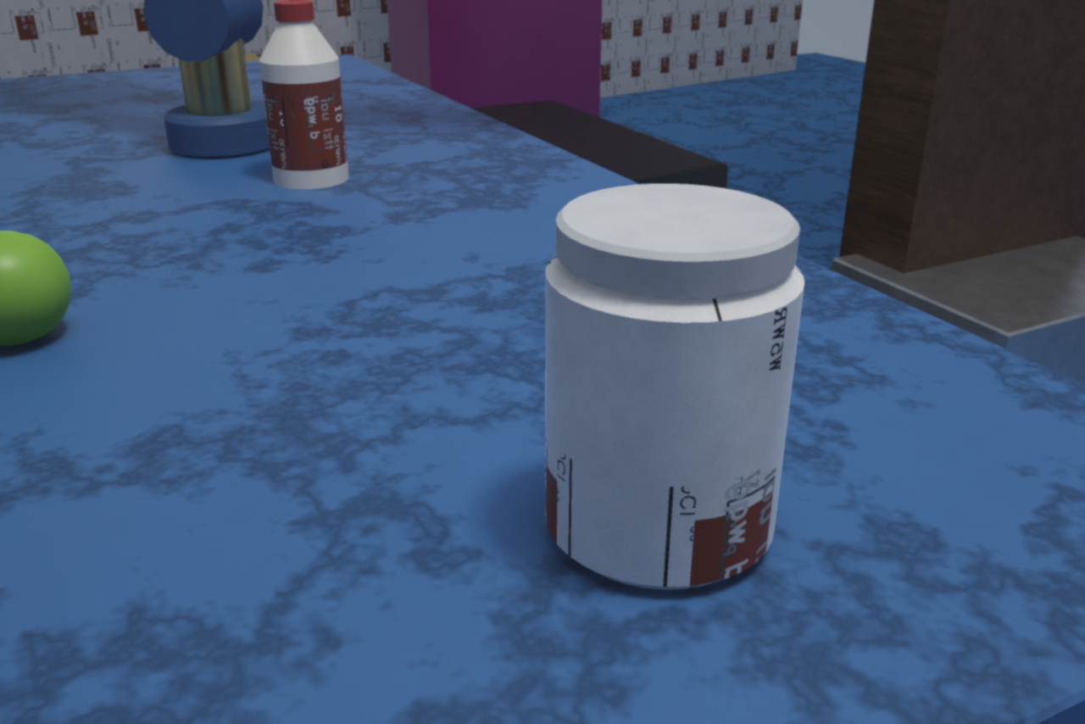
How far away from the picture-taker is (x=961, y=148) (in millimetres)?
1726

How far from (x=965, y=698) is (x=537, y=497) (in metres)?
0.170

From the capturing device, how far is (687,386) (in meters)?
0.305

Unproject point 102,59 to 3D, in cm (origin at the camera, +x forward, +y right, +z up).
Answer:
(360.1, -160.0, 109.8)

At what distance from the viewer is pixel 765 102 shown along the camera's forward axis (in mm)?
4888

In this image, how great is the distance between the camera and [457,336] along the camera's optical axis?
0.542 meters

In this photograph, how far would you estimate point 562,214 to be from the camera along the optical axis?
32.7 cm

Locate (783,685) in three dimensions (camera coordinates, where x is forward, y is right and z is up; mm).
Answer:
(305, 74, -99)

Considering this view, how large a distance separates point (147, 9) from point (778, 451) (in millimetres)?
737

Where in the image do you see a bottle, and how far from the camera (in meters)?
(303, 102), 0.776 meters

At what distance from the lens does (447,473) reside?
41.5 cm

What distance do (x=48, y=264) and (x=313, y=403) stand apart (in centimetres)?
17.1

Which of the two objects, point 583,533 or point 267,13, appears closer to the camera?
point 583,533

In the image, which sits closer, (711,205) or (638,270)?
(638,270)

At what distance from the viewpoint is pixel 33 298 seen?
1.665 feet

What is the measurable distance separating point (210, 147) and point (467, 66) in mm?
2258

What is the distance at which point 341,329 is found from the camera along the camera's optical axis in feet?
1.805

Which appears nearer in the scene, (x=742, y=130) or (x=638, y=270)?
(x=638, y=270)
